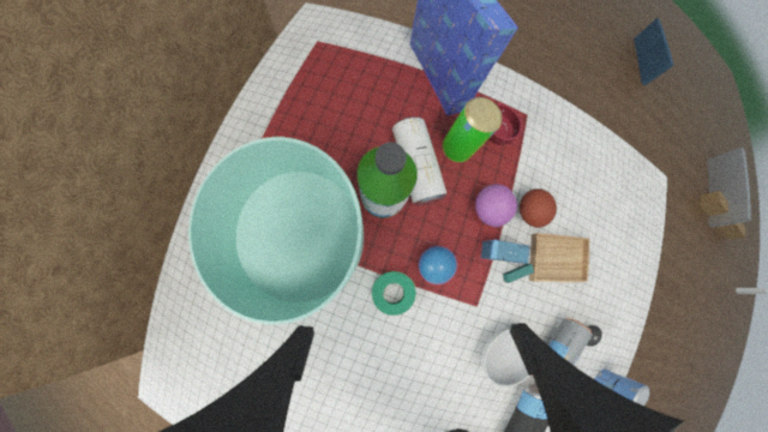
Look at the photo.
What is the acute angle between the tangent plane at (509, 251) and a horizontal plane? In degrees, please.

0

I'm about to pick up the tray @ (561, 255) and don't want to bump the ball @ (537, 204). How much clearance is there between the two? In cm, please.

1.0

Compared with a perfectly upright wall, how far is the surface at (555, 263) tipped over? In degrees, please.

90

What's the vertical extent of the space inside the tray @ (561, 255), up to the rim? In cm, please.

1.6

